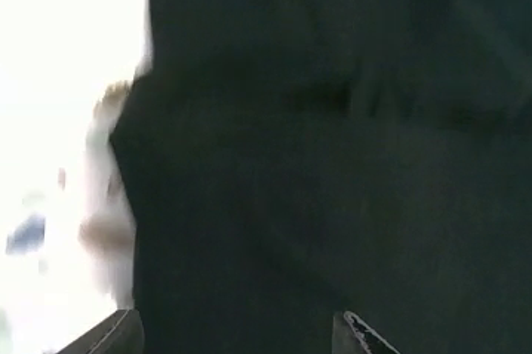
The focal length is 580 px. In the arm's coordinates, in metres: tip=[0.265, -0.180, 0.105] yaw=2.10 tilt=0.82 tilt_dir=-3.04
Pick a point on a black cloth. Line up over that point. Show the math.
Black cloth: at (335, 144)
Where the gripper would land: (147, 263)
Gap right in the image ≈ 0.088 m
Gap up in the image ≈ 0.049 m
Image right, in the arm's axes = (cos(yaw), sin(yaw)) = (cos(2.10), sin(2.10)) = (-0.505, 0.863)
Image up, in the arm's axes = (-sin(yaw), cos(yaw)) = (-0.863, -0.505)
Move = gap right × image right + gap up × image up = 0.088 × (-0.505, 0.863) + 0.049 × (-0.863, -0.505) = (-0.087, 0.051) m
Goal = tip + move = (0.265, -0.180) + (-0.087, 0.051) = (0.178, -0.129) m
Distance to move = √((-0.087)² + 0.051²) = 0.101 m
Lined up already (within 0.02 m)? 0.101 ≥ 0.02, so no
